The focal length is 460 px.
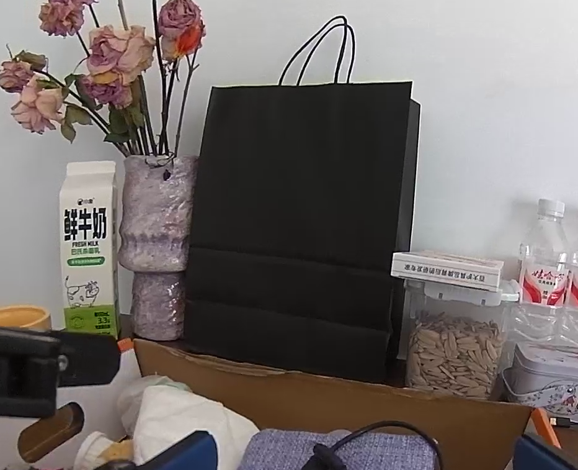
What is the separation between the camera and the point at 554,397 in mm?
377

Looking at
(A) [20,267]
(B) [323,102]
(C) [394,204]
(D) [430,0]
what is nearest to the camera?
(C) [394,204]

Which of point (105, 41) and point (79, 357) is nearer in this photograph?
point (79, 357)

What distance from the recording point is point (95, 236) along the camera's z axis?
55.3 centimetres

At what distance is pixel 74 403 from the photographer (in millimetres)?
291

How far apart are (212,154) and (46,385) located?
1.536ft

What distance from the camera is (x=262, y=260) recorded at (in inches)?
20.47

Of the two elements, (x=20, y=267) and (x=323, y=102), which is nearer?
(x=323, y=102)

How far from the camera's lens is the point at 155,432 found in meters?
0.224

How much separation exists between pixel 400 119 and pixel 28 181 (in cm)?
74.5

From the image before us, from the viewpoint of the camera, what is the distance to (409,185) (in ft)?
1.571

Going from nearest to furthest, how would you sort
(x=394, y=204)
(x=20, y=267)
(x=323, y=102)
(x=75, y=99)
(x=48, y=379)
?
(x=48, y=379) < (x=394, y=204) < (x=323, y=102) < (x=75, y=99) < (x=20, y=267)

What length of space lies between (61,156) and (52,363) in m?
0.807

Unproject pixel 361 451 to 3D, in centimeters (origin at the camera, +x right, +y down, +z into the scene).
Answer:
(3.2, 10.0, 19.5)

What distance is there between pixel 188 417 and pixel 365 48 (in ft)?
1.662

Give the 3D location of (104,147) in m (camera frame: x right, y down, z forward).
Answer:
(-0.319, -0.160, 0.744)

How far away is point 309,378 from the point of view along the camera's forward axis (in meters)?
0.312

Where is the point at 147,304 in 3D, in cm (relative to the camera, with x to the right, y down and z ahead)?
(-18.9, 8.5, 58.8)

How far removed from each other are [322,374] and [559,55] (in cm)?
49.3

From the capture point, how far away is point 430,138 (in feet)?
1.809

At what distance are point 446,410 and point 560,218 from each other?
31.3cm

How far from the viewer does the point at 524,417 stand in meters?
0.262

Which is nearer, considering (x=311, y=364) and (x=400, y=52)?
(x=311, y=364)
